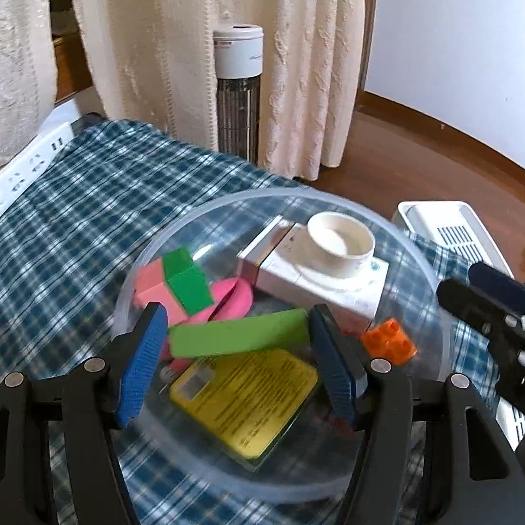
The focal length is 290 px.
Input: How much jaw opening does the larger green dotted block near x=186, y=281 require? (Unit: cm)
Output: 2.1 centimetres
Input: How long do you think the larger green dotted block near x=186, y=281 is?
A) 16.1 centimetres B) 4.2 centimetres C) 8.2 centimetres D) 2.2 centimetres
Output: B)
Input: So how far away from us is the larger green dotted block near x=186, y=281 in this picture?
A) 10.6 centimetres B) 16.6 centimetres
Output: B)
Input: From the camera's point of view, is the blue plaid cloth near x=28, y=287 or the bowl near x=311, y=462 farther away?
A) the blue plaid cloth B) the bowl
Output: A)
